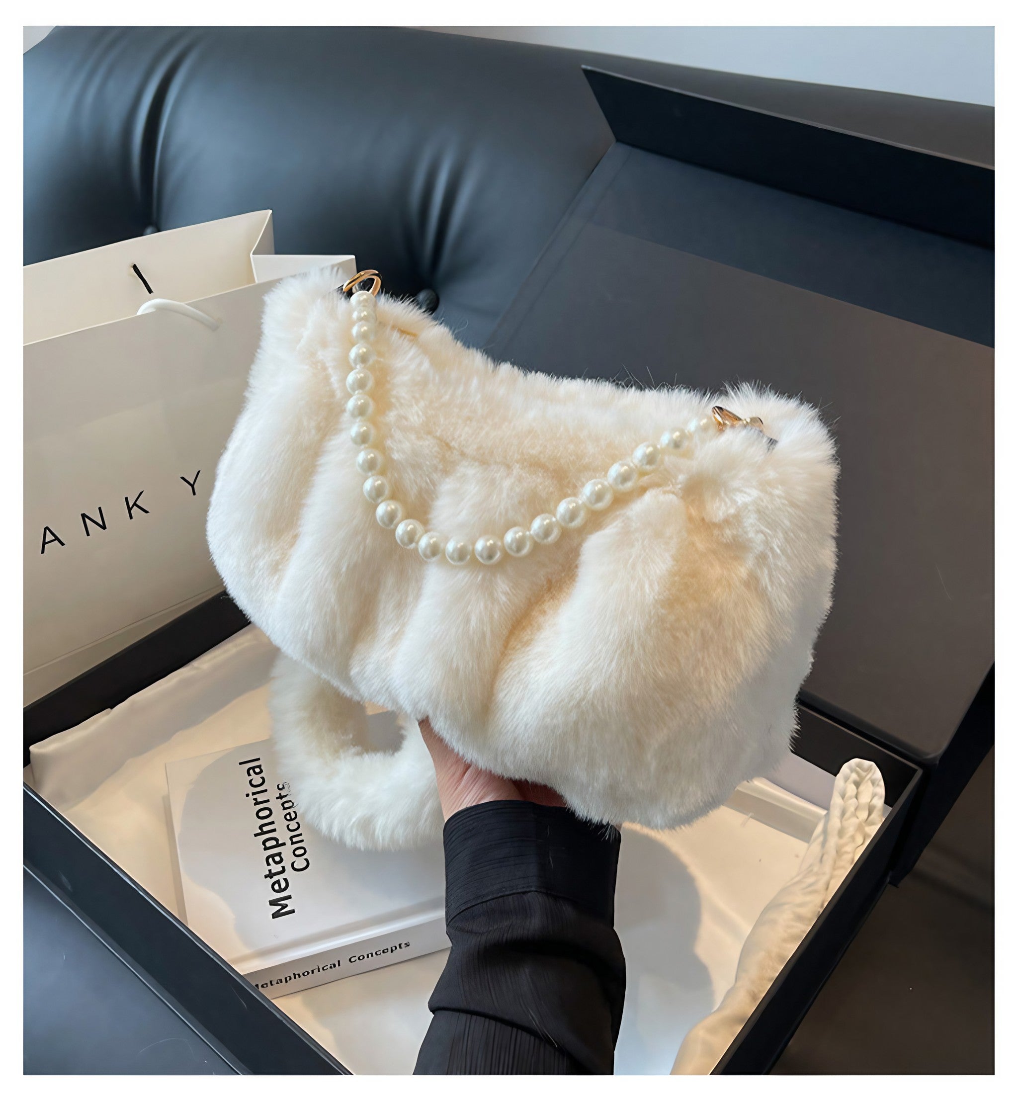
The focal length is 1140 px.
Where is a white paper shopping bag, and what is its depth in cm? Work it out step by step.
Location: (133, 428)
Edges: (38, 696), (189, 227)
Size in pixels = sqrt((189 - 38)**2 + (696 - 227)**2) = 493 px
Real size ~ 28.1 cm
Distance = focal length * real size / size in pixels = 1140 * 28.1 / 493 = 65.0 cm
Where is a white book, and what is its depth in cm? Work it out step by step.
Location: (292, 880)
Edges: (171, 803), (422, 955)
Size in pixels = sqrt((422 - 171)**2 + (955 - 803)**2) = 293 px
Real size ~ 15.4 cm
Distance = focal length * real size / size in pixels = 1140 * 15.4 / 293 = 59.9 cm
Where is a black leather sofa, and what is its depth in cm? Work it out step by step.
Location: (368, 140)
Edges: (31, 140), (988, 140)
Size in pixels = 988 - 31 = 957 px
Real size ~ 74.6 cm
Distance = focal length * real size / size in pixels = 1140 * 74.6 / 957 = 88.9 cm
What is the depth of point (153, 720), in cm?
68.6
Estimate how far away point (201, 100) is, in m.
0.935
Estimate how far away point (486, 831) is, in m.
0.498
